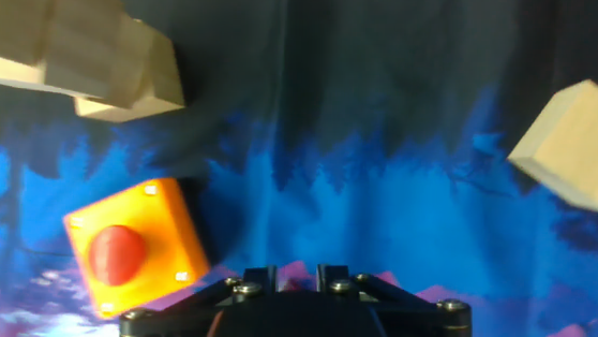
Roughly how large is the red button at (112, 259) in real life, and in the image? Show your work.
Real span ≈ 3.7 cm
Edge pixels: (101, 280), (131, 229)
Apparent span = sqrt((131 - 101)^2 + (280 - 229)^2) = 59 px
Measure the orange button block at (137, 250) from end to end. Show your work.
Real span ≈ 7.8 cm
Edge pixels: (116, 194), (156, 298)
Apparent span = sqrt((156 - 116)^2 + (298 - 194)^2) = 111 px
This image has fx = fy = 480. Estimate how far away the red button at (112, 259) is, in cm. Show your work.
Depth = focal length * real span / apparent span = 480 * 3.7 / 59 = 30.1 cm
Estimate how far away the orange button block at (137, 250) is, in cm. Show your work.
Depth = focal length * real span / apparent span = 480 * 7.8 / 111 = 33.7 cm
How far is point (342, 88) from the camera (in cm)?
39.1
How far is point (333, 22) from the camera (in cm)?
39.5
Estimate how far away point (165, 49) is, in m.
0.39
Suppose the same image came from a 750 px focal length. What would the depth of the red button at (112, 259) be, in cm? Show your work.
Depth = focal length * real span / apparent span = 750 * 3.7 / 59 = 47.0 cm
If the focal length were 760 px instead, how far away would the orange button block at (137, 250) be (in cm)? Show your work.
Depth = focal length * real span / apparent span = 760 * 7.8 / 111 = 53.4 cm
